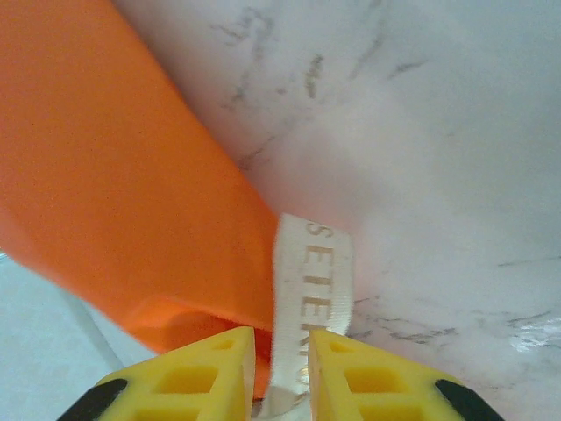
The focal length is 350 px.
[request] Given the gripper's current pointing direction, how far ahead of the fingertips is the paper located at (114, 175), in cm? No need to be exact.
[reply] 6 centimeters more.
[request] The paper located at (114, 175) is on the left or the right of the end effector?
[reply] Should be left.
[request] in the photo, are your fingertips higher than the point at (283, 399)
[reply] Yes.
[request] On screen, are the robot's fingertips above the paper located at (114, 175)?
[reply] No.
